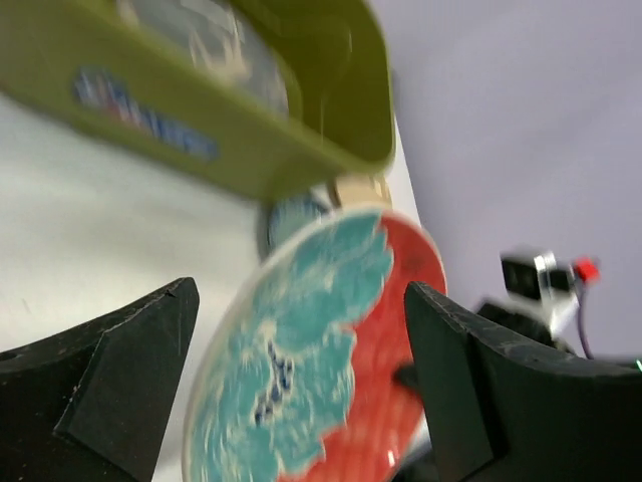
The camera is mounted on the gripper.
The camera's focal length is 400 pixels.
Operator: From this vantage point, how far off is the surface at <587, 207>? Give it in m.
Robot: 0.653 m
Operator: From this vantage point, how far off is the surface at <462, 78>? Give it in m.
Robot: 0.803 m
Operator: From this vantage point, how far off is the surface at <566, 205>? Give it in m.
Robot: 0.673 m
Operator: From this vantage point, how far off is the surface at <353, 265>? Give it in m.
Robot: 0.233 m
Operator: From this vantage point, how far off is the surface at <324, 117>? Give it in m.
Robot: 0.533 m
